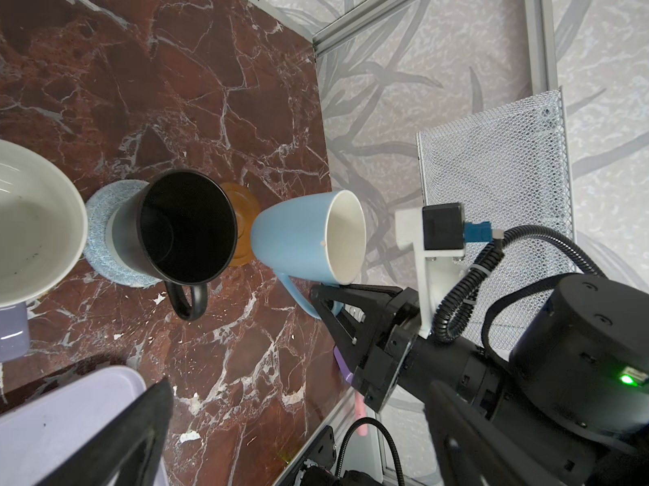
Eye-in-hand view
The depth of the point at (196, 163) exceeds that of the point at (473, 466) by 10.2 inches.
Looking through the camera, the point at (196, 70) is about 13.5 inches away.
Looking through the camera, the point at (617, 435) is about 6.1 inches away.
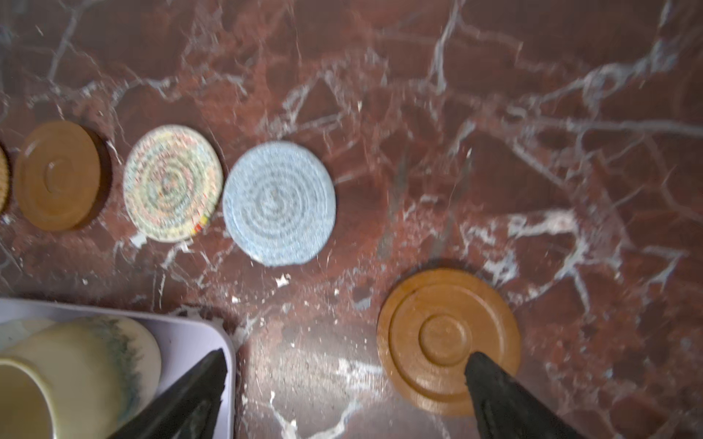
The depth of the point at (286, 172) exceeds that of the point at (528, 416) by 6.3 inches.
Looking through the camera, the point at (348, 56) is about 8.9 inches away.
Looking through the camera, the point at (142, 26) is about 10.2 inches away.
